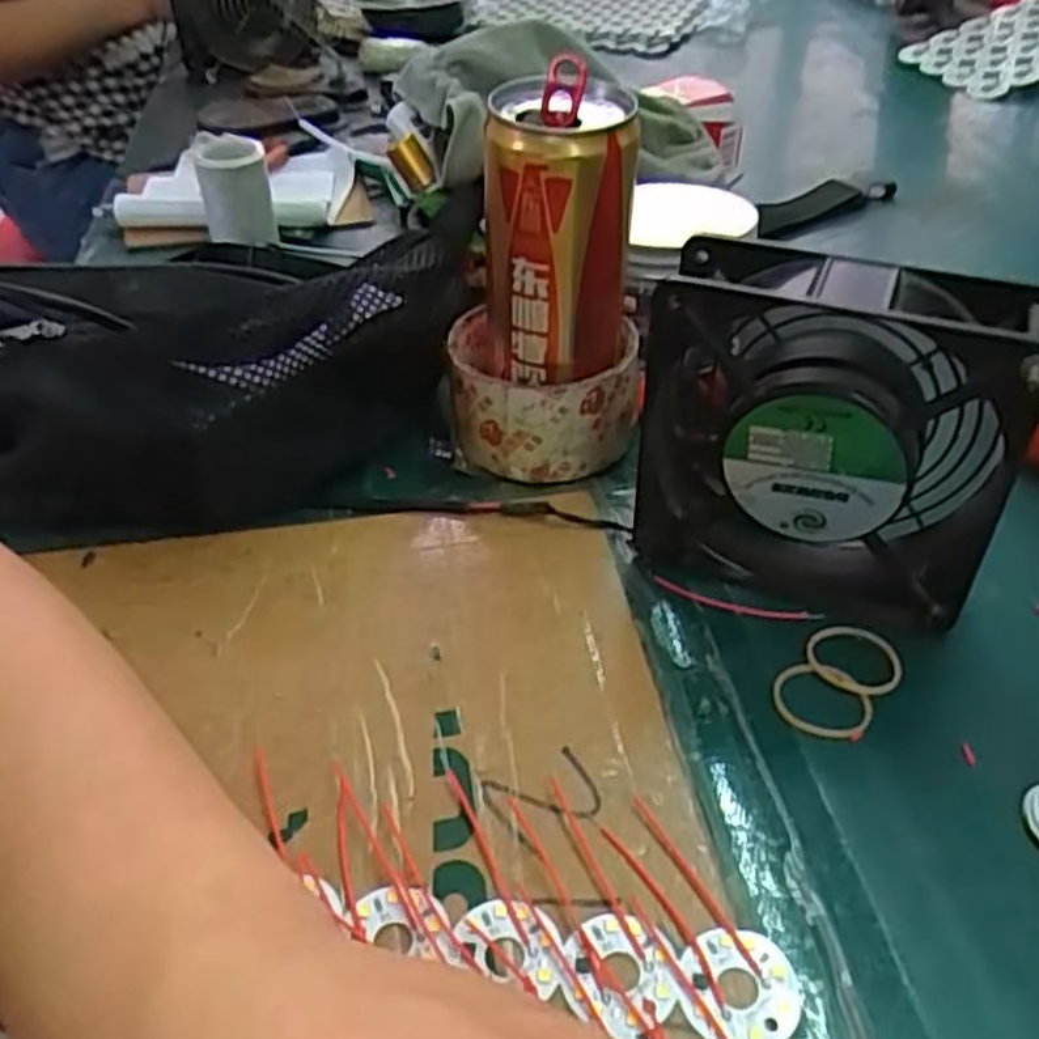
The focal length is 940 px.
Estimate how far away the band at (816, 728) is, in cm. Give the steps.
Edge pixels: (773, 682), (866, 731)
True span ≈ 3.5 cm
Span in the image = √((866 − 773)² + (731 − 682)²) = 105 px
Depth = focal length × true span / span in the image = 940 × 3.5 / 105 = 31.3 cm
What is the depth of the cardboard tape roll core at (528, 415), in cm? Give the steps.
Edge pixels: (449, 392), (640, 392)
True span ≈ 8.6 cm
Span in the image = 640 − 449 = 191 px
Depth = focal length × true span / span in the image = 940 × 8.6 / 191 = 42.3 cm
